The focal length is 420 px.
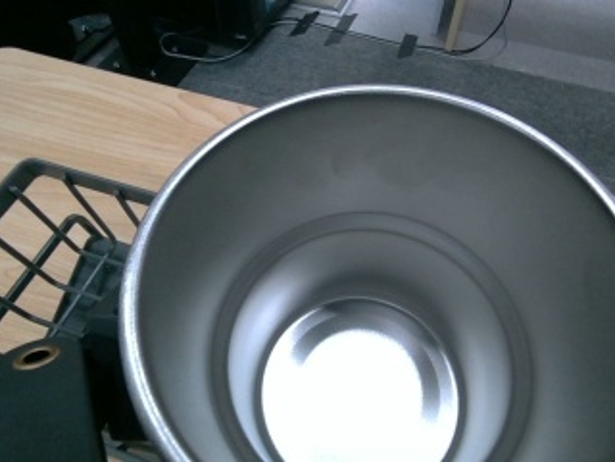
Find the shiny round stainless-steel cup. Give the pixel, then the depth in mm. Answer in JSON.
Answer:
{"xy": [398, 289], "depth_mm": 101}

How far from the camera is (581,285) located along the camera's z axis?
0.063 meters

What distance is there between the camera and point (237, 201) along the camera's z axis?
0.247 ft

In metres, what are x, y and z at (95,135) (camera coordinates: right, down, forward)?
(-0.170, -0.077, 0.346)

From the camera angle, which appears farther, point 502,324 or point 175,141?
point 175,141

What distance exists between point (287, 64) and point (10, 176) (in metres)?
1.349

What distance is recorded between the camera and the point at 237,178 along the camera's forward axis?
73 millimetres

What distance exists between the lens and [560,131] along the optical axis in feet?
3.919

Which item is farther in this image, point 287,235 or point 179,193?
point 287,235

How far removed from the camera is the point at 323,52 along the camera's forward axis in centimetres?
144.6

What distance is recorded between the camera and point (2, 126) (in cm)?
35.7

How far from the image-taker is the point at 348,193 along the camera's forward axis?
0.087 m

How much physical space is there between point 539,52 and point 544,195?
5.416 ft

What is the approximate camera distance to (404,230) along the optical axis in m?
0.091

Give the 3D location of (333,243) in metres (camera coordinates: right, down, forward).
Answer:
(0.006, 0.003, 0.095)

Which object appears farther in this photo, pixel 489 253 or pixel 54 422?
pixel 489 253

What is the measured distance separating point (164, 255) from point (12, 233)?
0.982 feet

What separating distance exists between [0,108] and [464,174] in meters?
0.422
